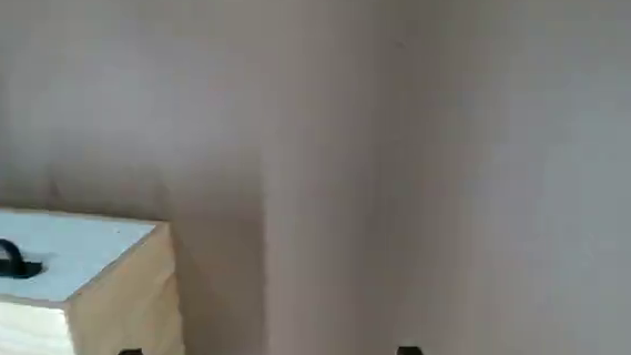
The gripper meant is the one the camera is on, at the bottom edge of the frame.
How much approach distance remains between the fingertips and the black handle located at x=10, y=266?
Around 29.5 cm
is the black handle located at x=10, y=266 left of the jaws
Yes
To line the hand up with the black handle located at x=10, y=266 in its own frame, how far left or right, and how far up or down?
30.1 cm to the left, 5.2 cm down
